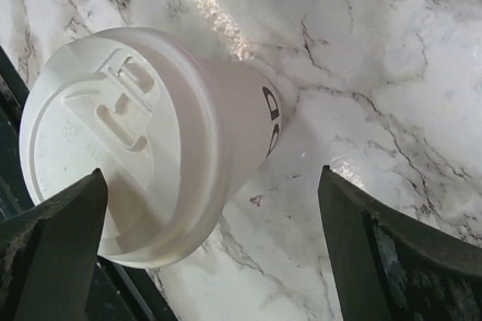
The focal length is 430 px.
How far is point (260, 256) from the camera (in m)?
0.272
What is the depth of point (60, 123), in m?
0.160
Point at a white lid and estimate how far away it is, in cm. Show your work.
Location: (101, 108)
Edge pixels: (102, 32), (138, 265)
Span in pixels = √((138 − 102)² + (265 − 32)²) = 236 px
Actual span ≈ 8.3 cm
Depth = focal length × actual span ÷ span in pixels = 430 × 8.3 ÷ 236 = 15.1 cm
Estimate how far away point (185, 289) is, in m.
0.300
